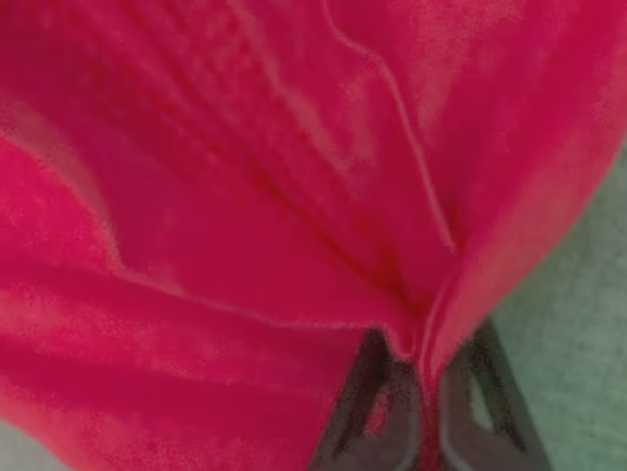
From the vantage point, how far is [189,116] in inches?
3.95

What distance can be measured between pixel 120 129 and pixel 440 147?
4.1cm

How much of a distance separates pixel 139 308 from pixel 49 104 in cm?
2.9

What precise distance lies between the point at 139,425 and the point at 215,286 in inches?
0.95

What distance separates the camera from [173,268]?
3.97 inches

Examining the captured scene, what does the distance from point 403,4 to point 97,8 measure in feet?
0.129

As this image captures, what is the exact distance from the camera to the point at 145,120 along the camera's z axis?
0.103 metres

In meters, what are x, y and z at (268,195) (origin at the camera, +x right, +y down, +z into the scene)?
(-0.005, -0.005, 0.099)

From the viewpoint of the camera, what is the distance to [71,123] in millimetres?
105

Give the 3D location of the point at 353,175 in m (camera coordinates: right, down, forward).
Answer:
(0.005, -0.007, 0.093)

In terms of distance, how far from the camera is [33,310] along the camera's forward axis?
113 mm

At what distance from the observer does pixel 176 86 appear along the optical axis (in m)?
0.100

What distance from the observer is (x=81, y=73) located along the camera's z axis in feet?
0.344

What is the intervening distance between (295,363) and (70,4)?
2.12 inches

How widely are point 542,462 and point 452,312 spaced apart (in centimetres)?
2.0

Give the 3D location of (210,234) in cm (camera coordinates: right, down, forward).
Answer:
(-1.2, 0.0, 10.1)

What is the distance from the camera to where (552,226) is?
0.087m

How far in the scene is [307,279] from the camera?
97 mm
